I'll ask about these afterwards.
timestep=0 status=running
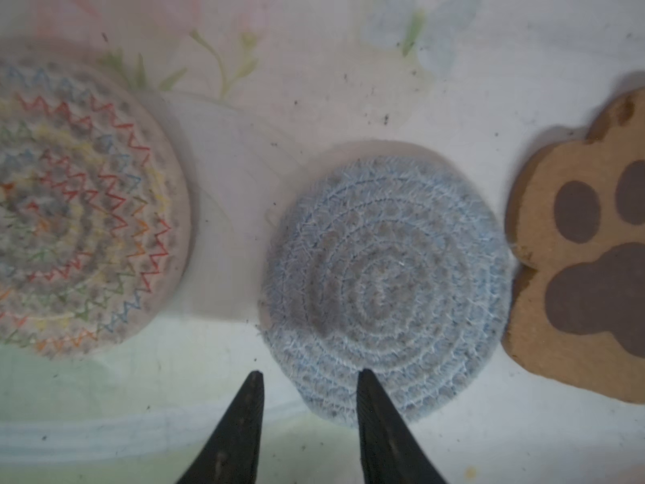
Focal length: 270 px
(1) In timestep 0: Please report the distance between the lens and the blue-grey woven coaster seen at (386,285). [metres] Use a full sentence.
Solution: The blue-grey woven coaster seen at (386,285) is at a depth of 0.113 m.
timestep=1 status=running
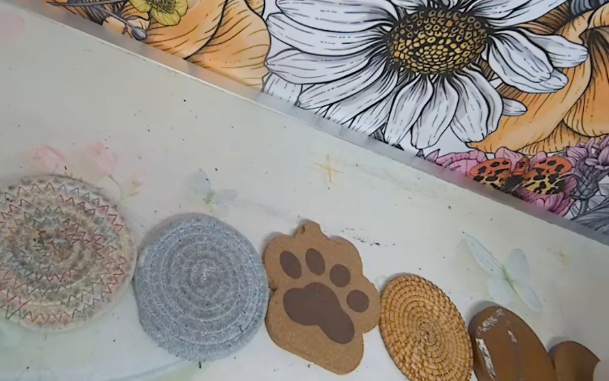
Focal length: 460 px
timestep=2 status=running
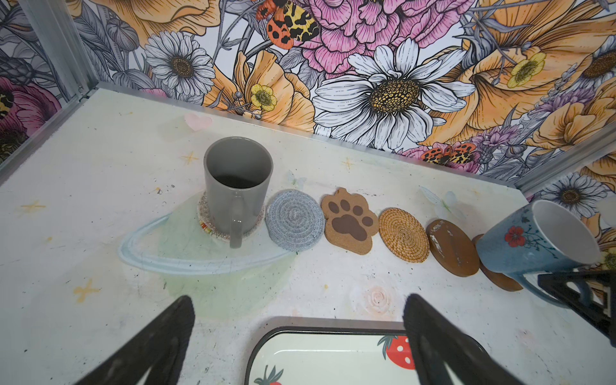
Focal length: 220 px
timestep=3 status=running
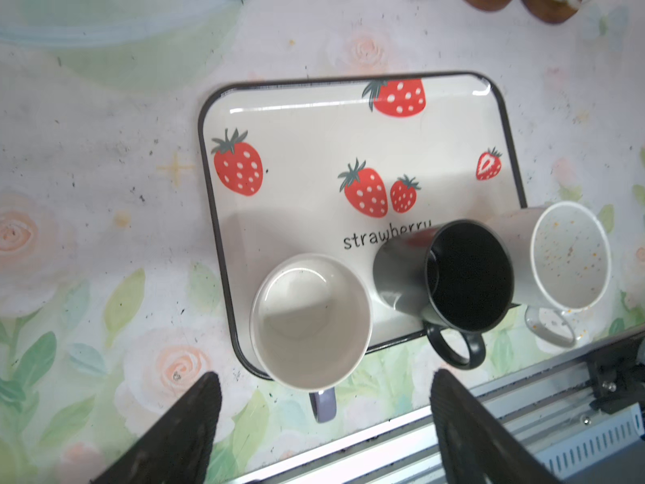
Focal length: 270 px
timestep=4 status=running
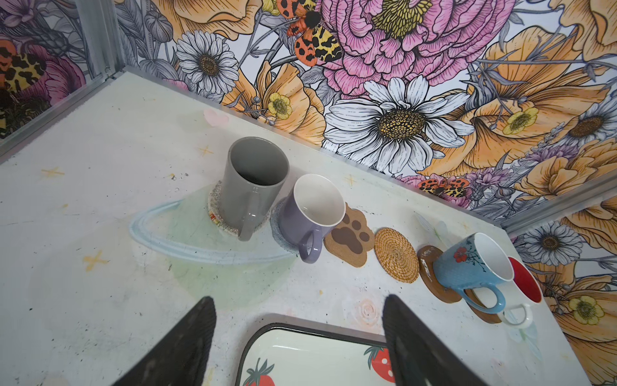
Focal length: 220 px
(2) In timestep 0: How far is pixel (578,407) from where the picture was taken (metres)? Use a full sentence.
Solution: The range from the camera to pixel (578,407) is 0.137 m.
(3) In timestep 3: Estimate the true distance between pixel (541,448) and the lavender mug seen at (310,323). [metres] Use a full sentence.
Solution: Measured point to point, pixel (541,448) and the lavender mug seen at (310,323) are 0.315 m apart.
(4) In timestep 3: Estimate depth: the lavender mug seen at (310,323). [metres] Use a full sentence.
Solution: The lavender mug seen at (310,323) has a depth from the camera of 0.271 m.
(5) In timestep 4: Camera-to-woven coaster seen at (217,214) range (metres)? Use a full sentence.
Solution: The photo places the woven coaster seen at (217,214) at a depth of 0.340 m.
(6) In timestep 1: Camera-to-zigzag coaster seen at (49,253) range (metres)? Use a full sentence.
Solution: Looking through the camera, the zigzag coaster seen at (49,253) is about 0.302 m away.
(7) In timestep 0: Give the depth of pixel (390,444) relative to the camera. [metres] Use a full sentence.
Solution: Judging by eye, pixel (390,444) is 0.067 m from the camera.
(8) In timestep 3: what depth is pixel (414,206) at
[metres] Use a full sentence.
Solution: The distance between the camera and pixel (414,206) comes out to 0.309 m.
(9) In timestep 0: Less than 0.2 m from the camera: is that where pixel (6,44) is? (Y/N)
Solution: Y
